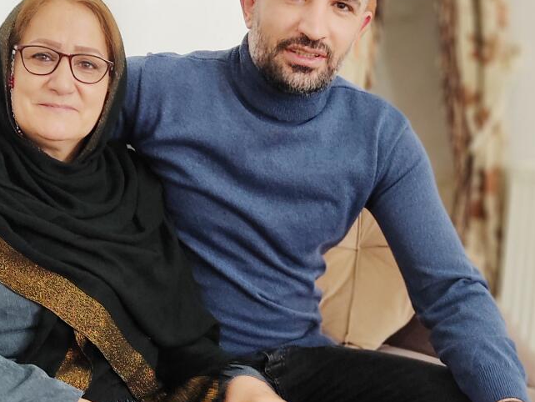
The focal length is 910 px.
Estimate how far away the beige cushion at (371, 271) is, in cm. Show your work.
Opposite edges: (365, 210), (365, 349)
True size ~ 31.1 cm
Size in pixels = 349 - 210 = 139 px
Distance from the camera = focal length * true size / size in pixels = 910 * 31.1 / 139 = 203.6 cm
